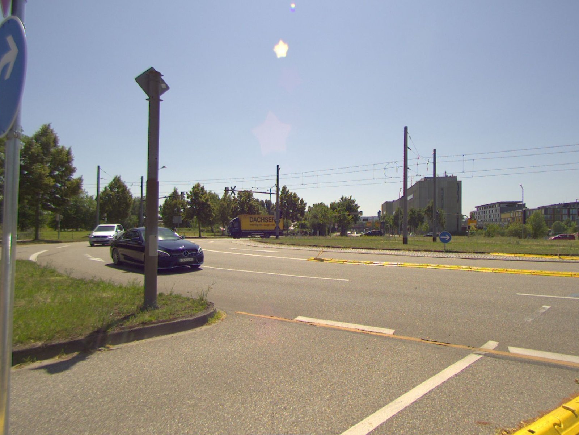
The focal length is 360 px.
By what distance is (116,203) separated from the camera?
56.9 meters

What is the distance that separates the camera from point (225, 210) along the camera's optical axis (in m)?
78.3

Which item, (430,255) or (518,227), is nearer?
(430,255)

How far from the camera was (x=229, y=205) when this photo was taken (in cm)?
6868

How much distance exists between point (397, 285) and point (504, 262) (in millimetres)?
6958

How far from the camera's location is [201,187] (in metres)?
63.8

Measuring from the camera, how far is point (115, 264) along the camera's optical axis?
40.5ft

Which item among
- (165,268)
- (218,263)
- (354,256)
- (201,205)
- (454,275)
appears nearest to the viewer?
(454,275)

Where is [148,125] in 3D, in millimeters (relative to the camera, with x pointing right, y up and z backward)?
(-2260, 1412, -5660)

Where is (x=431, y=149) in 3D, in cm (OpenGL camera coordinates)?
(1363, 625, -3463)

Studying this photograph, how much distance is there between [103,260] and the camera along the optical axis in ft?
44.9

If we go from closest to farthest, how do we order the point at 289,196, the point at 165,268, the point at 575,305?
the point at 575,305 → the point at 165,268 → the point at 289,196

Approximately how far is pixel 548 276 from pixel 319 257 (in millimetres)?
7417

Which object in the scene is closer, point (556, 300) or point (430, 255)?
point (556, 300)

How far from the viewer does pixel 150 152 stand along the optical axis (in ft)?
18.5

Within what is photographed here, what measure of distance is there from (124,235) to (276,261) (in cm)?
549

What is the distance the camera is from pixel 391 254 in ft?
52.3

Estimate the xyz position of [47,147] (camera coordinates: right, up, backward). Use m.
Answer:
(-24.30, 6.71, -35.36)

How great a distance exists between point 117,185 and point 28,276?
179 feet

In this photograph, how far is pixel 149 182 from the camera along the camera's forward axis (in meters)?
5.68

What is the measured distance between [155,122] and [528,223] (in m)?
86.8

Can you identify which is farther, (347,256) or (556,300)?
(347,256)

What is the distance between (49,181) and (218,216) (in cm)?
4471
